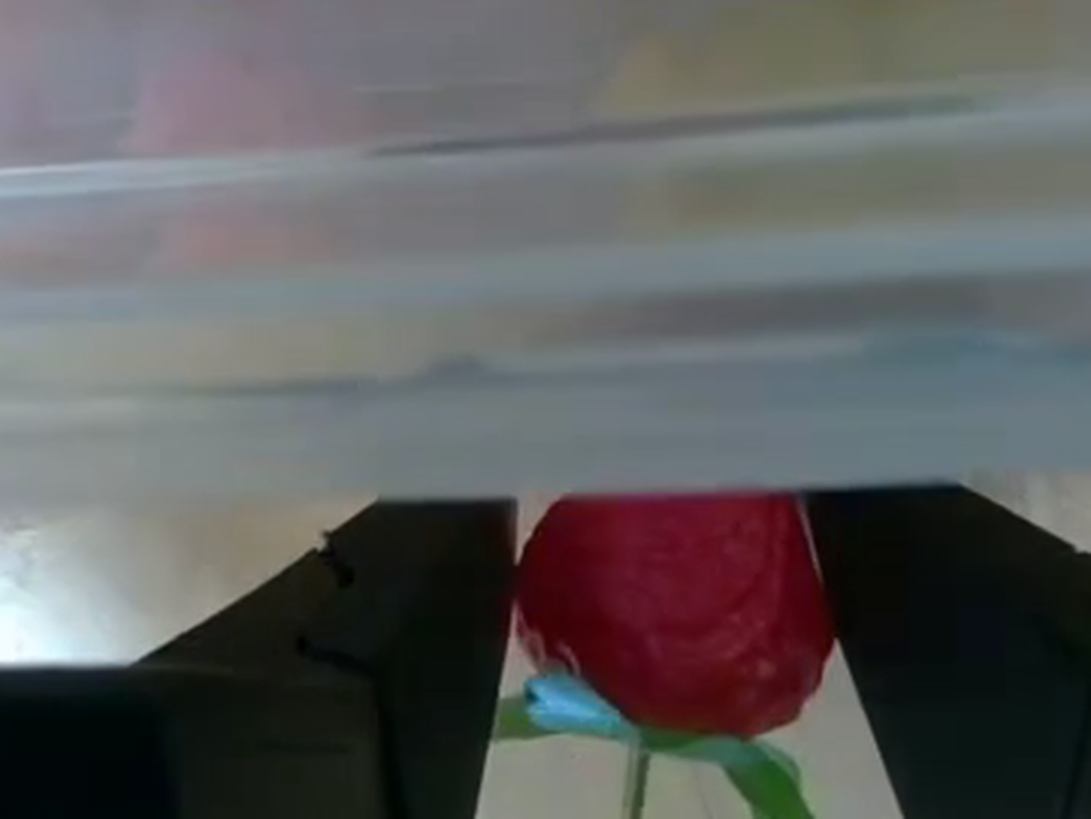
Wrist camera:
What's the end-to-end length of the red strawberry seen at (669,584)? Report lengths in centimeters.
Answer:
2.8 centimetres
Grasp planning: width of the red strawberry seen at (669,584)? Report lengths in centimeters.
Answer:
2.0 centimetres
